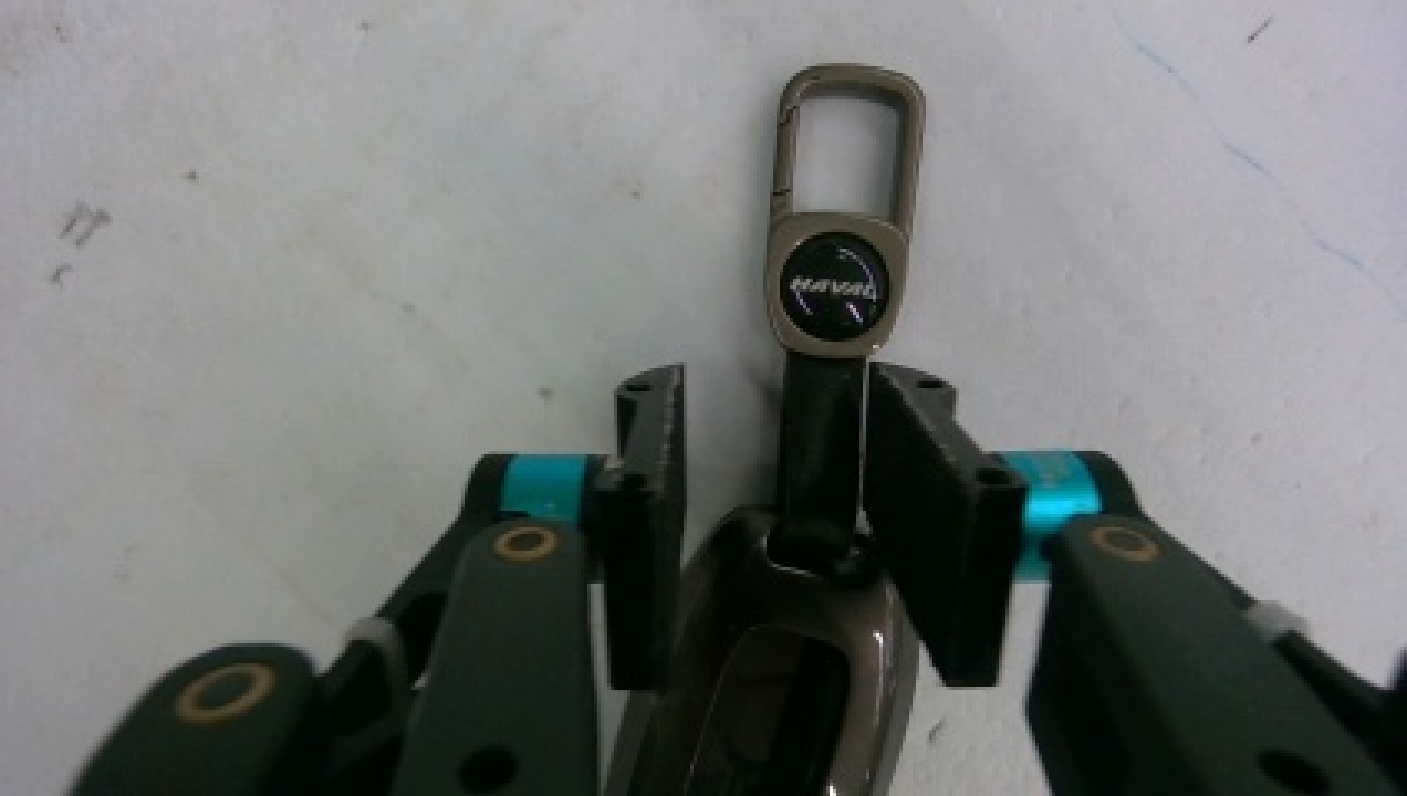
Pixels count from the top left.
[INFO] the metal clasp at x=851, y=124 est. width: 21 millimetres.
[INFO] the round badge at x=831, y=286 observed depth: 93 millimetres.
